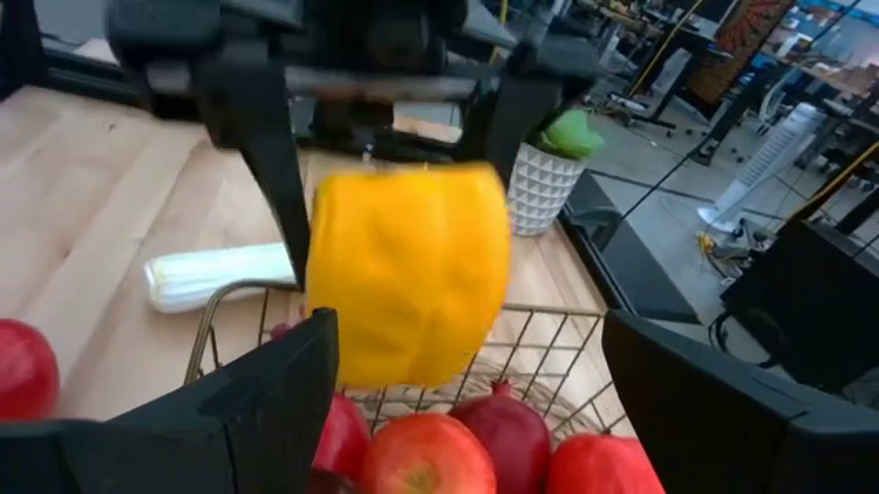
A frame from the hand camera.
Q: What's the left-right and up-down distance between where the gripper is pointing and the pepper seen at (405, 268) (centimetres)? Round it. Use a full sentence.
A: The alignment correction needed for the pepper seen at (405, 268) in the gripper's frame is 2 cm to the left and 1 cm up.
